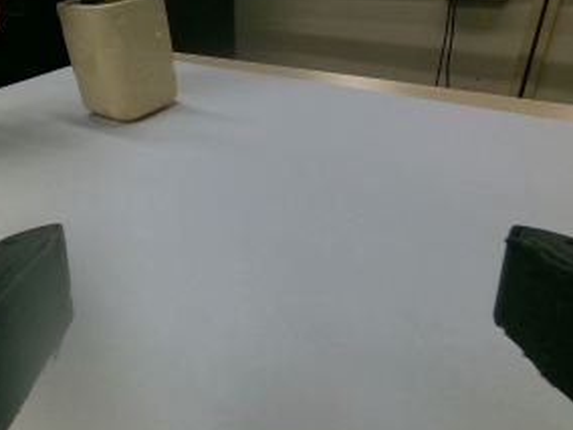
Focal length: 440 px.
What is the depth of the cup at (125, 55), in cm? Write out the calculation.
Actual size ≈ 9.5 cm
Opposite edges: (73, 66), (170, 46)
Apparent size = √((170 − 73)² + (66 − 46)²) = 99 px
Distance from the camera = focal length × actual size / apparent size = 440 × 9.5 / 99 = 42.2 cm
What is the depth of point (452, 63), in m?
1.35
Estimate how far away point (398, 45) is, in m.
1.42
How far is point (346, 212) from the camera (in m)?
0.27
